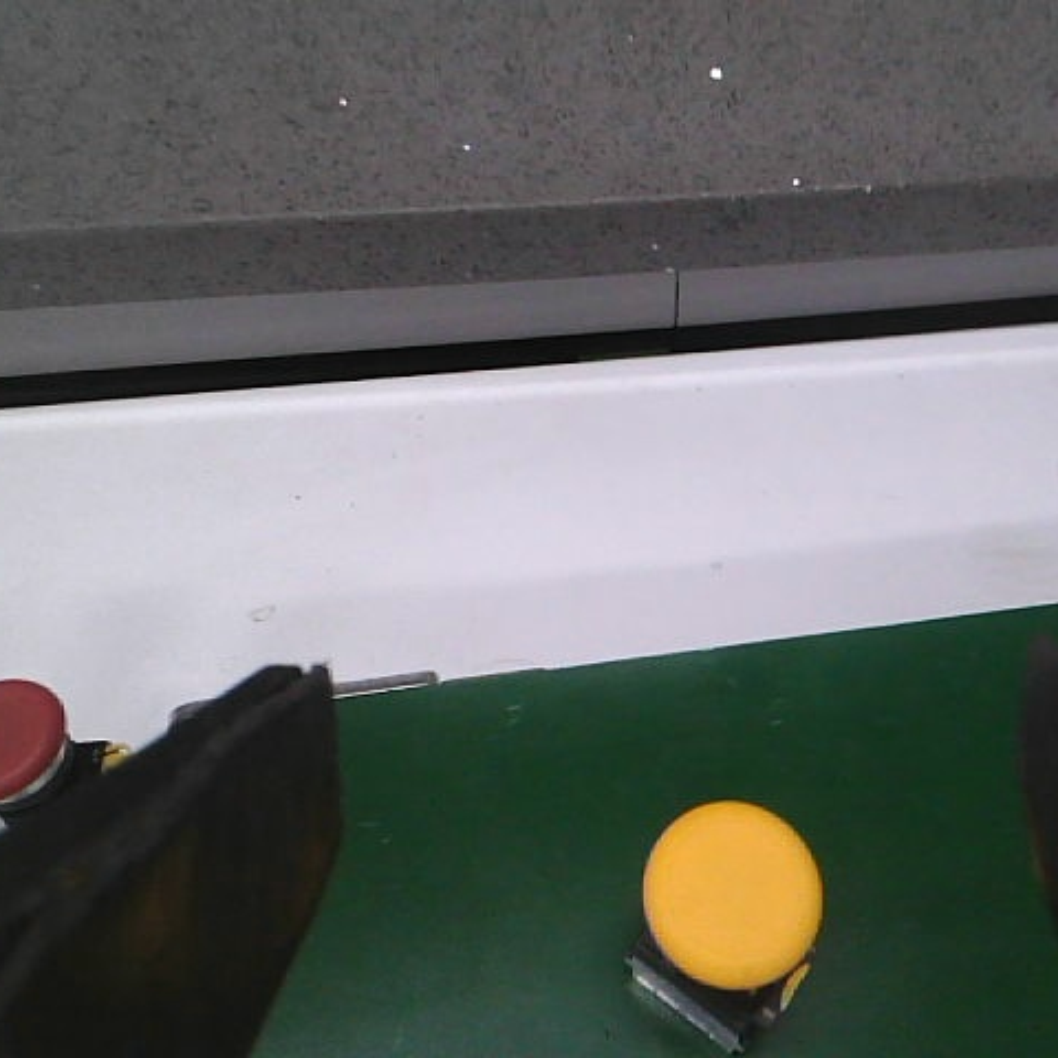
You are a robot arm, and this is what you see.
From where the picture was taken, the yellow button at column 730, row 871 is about 0.242m away.
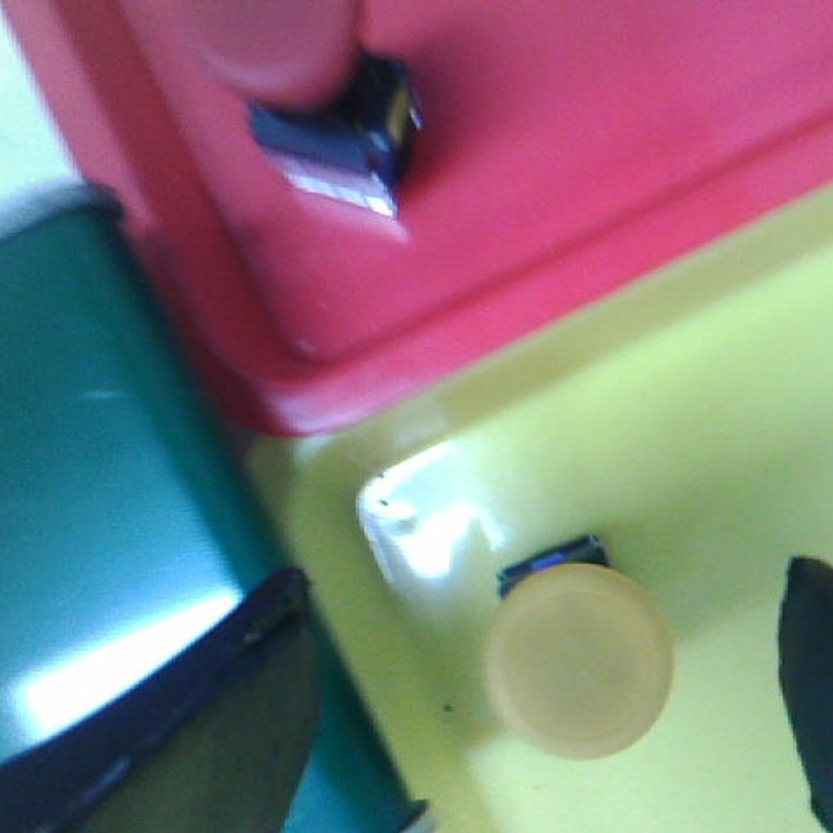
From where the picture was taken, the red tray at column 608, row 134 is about 0.259m away.
